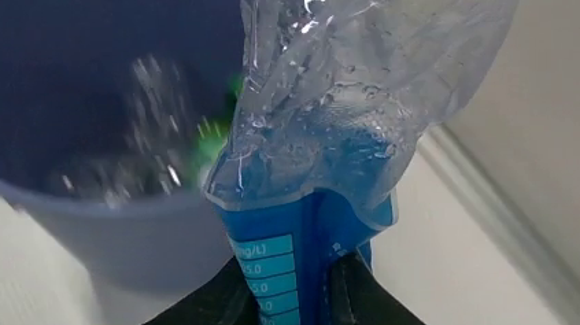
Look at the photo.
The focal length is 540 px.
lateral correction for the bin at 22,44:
Left
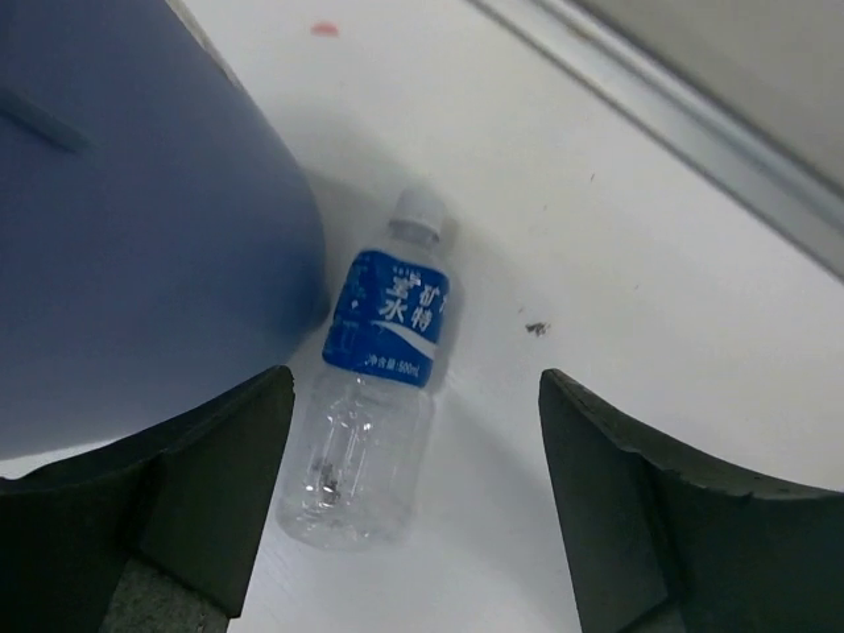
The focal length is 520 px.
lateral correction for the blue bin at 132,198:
Left
